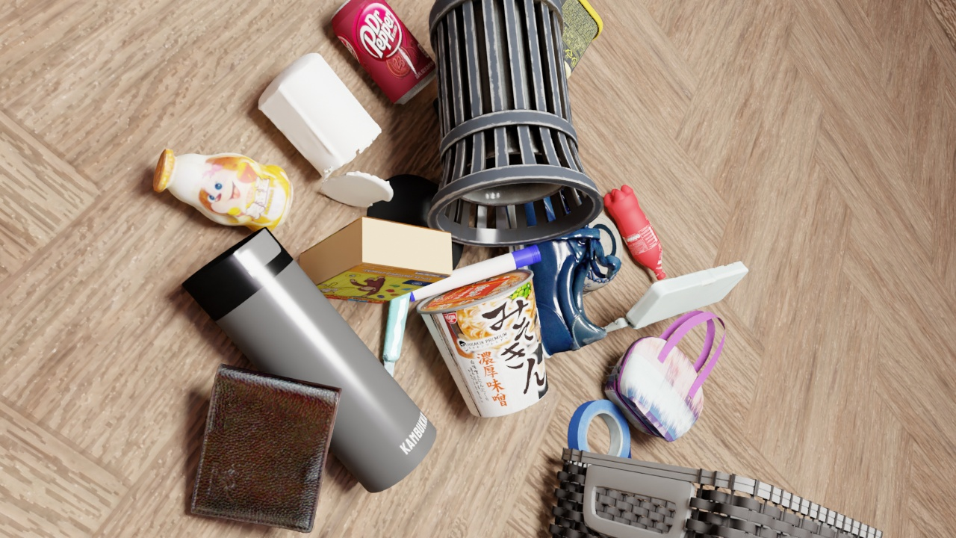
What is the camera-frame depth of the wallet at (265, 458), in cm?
54.2
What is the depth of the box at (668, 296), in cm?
87.8
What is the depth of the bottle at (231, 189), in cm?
59.1
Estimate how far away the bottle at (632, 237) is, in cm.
94.5
